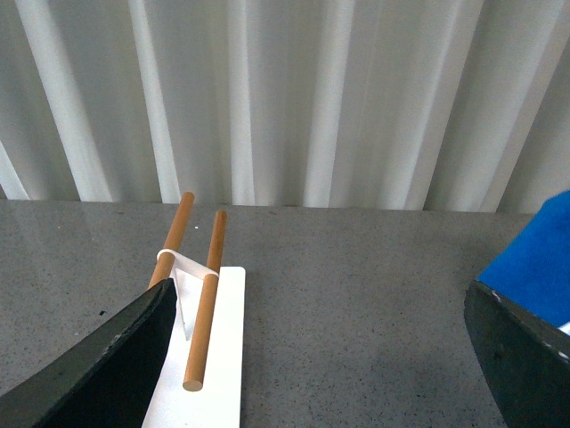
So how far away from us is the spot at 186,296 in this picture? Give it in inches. 18.6
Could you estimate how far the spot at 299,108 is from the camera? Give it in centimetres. 61.1
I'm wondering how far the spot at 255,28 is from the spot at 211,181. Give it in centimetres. 29.1
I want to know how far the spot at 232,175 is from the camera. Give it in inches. 26.5
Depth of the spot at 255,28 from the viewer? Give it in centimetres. 51.2
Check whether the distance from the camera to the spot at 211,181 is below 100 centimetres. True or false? true
